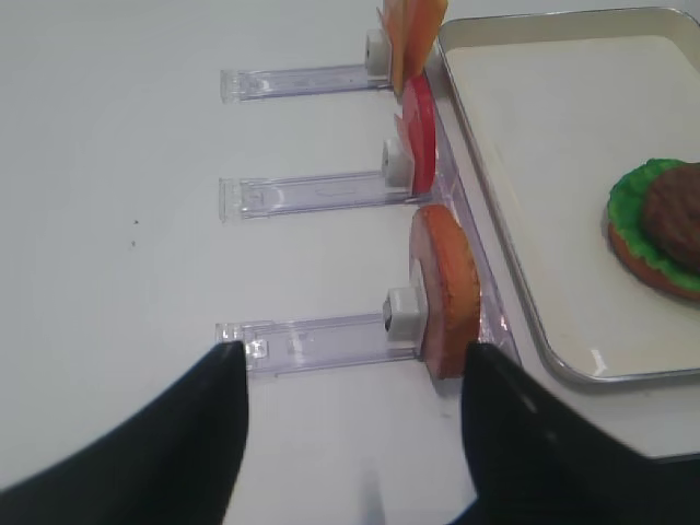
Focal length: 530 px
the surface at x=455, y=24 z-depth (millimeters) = 516
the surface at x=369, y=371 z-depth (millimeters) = 332
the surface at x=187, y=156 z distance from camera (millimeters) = 440
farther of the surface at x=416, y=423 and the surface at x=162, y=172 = surface at x=162, y=172
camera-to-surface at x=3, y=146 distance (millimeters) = 448
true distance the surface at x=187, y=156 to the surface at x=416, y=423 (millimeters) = 276
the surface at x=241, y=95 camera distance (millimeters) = 484
